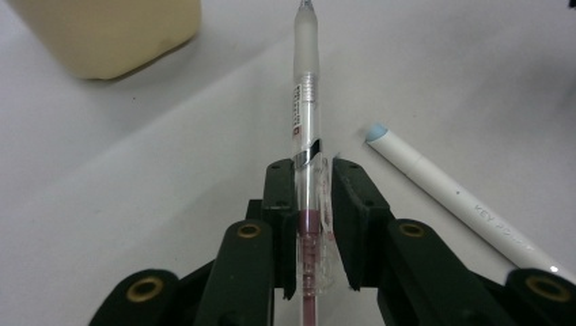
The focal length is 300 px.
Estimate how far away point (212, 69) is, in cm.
17.6
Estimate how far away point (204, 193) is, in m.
0.139
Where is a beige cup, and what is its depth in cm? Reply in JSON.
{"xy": [102, 30], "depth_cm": 13.4}
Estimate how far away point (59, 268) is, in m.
0.119
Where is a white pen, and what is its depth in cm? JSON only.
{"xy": [455, 200], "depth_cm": 13.7}
